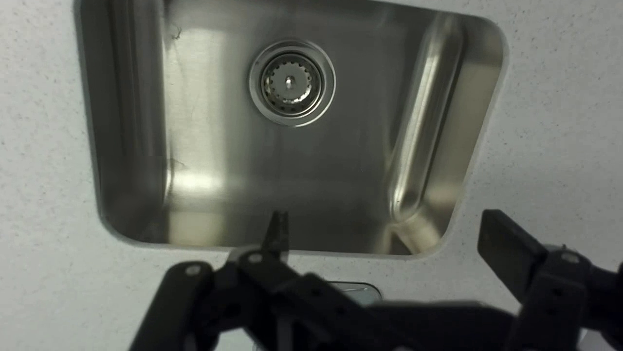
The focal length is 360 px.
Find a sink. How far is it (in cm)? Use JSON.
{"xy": [340, 161], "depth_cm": 53.5}
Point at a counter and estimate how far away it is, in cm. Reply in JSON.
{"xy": [560, 146], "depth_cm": 37.9}
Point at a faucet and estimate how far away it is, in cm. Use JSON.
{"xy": [361, 293], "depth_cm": 42.8}
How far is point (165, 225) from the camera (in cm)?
46.1
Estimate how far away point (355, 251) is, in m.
0.453
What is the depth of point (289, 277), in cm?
10.1
